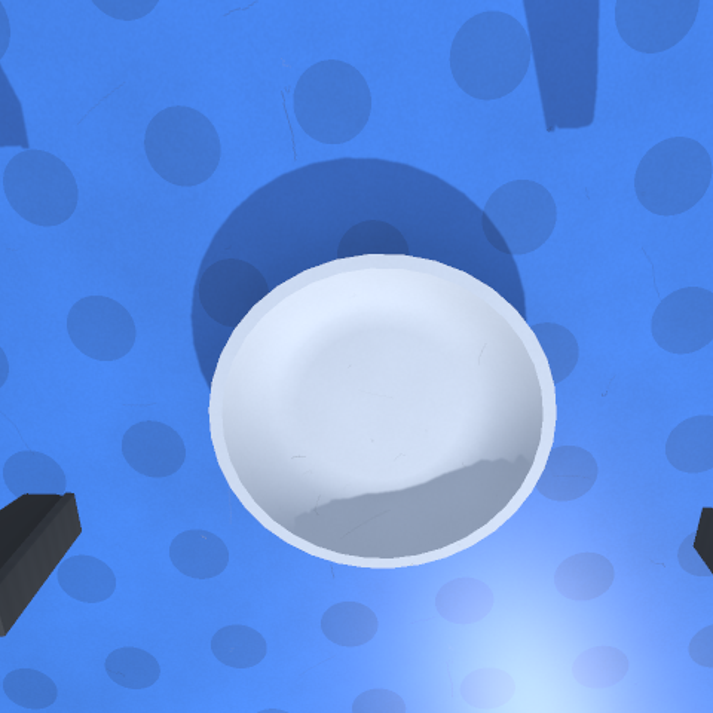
Self-check: in my camera frame, up or down to aim at the spot at <667, 596>? down
Is the bowl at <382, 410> still farther away than 8 cm along the line the tool tip is pointing? no
fingers -> the spot at <694, 706>: lateral, vertical, depth in cm? Digits only. Count left and down and forward as positive. -9.6, 10.2, 4.9
what's the forward distance to the spot at <132, 701> from the fingertips along the gripper's pointing direction
Use cm. Digits only. 4.5
How far must the end effector travel sideways and vertically to aim directly at the spot at <132, 701> in cm? Digits only. Use signs: + is left and down. 7.7, 10.4
lateral offset of the spot at <667, 596> from the gripper fingers in cm? Digits only. Positive means left. -8.1
